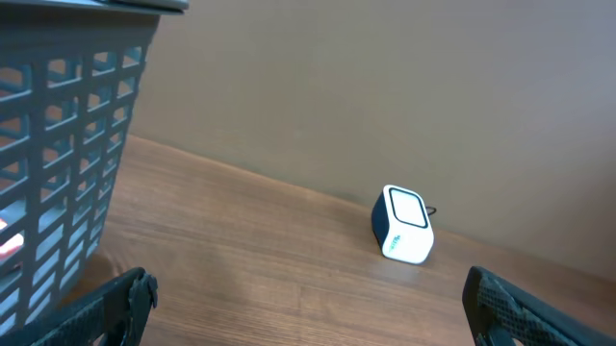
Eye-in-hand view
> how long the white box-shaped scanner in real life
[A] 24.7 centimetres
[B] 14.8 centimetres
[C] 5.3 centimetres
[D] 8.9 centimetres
B
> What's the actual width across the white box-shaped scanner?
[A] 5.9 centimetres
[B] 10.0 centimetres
B
